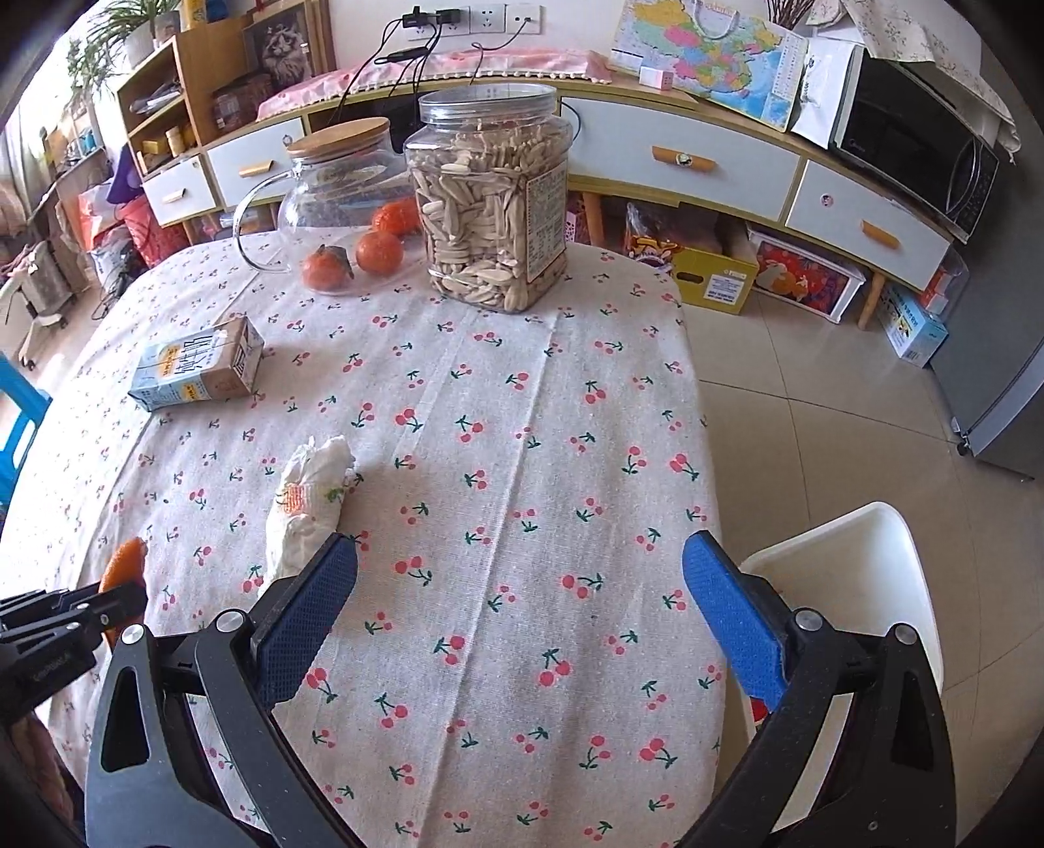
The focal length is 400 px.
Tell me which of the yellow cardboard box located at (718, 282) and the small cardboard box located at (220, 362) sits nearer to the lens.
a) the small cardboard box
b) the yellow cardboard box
a
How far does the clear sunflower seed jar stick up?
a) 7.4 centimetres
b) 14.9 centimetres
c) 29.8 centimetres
b
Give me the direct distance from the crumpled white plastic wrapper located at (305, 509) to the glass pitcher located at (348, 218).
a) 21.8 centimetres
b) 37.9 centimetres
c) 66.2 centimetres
a
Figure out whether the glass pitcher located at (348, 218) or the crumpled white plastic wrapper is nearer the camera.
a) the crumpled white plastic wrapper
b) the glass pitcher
a
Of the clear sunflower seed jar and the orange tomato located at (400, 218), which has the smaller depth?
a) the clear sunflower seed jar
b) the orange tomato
a
